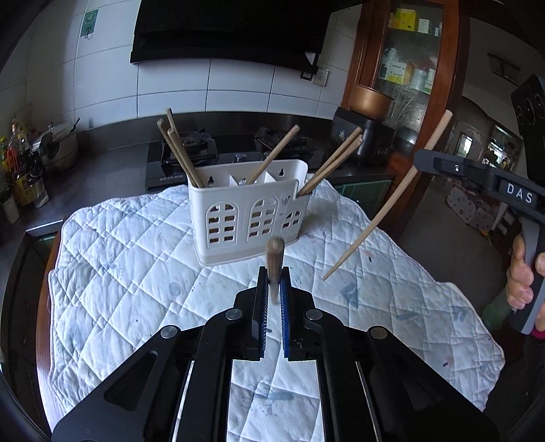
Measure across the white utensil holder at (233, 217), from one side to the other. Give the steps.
Physical size ≈ 15.5 cm
Opposite edges: (246, 162), (255, 255)
Apparent size = √((255 − 246)² + (255 − 162)²) = 93 px
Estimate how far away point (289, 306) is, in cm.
8.7
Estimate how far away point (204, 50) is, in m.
0.615
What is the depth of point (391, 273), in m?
0.371
